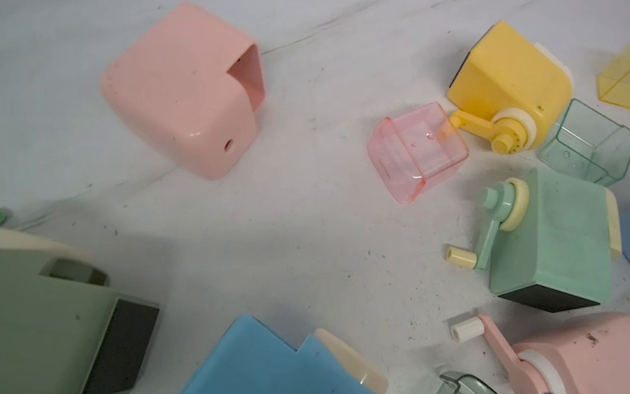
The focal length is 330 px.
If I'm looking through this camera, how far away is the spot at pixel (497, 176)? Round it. Approximately 25 cm.
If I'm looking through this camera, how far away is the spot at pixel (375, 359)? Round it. Approximately 20 cm.
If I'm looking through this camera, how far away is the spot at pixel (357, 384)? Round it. Approximately 14 cm.
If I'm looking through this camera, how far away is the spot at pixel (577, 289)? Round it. Approximately 17 cm.
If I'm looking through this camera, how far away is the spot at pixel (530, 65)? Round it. Approximately 23 cm.
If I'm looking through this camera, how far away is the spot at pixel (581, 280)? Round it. Approximately 17 cm.
